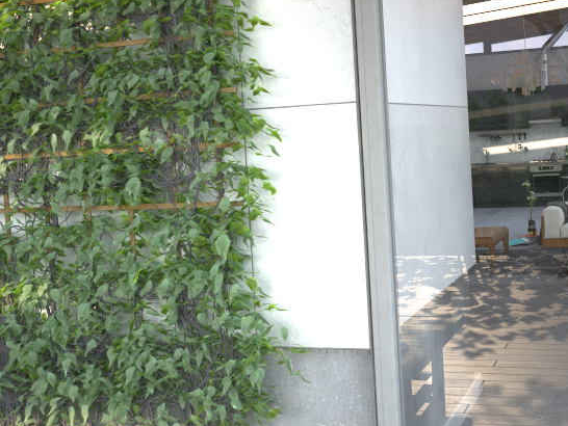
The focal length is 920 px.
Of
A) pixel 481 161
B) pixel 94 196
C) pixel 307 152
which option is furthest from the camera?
pixel 94 196

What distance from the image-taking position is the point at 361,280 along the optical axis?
3508 mm

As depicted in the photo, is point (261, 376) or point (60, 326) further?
point (60, 326)

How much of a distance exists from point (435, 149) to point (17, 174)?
1738 mm

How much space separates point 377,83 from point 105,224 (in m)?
1.24

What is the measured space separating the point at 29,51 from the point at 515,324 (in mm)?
2161

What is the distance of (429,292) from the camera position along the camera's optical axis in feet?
11.3

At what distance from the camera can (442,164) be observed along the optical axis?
337 cm

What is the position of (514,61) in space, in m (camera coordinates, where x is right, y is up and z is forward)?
(0.82, 0.54, 3.23)

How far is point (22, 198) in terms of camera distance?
380 cm

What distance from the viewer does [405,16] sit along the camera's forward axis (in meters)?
3.36

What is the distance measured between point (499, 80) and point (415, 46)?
34cm

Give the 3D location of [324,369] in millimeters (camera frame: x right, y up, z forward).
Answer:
(159, -616, 3675)

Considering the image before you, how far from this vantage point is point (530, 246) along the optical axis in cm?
328

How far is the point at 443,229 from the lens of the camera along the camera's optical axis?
3390mm

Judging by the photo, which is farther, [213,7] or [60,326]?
[60,326]

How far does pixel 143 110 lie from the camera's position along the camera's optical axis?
3599 mm

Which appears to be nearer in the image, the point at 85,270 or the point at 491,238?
the point at 491,238

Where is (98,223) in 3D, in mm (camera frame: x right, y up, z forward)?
(-740, -42, 3718)

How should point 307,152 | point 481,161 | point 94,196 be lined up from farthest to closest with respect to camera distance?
point 94,196
point 307,152
point 481,161

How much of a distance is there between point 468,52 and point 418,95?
0.78ft

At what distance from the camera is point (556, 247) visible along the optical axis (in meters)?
3.24

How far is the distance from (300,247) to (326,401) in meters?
0.63
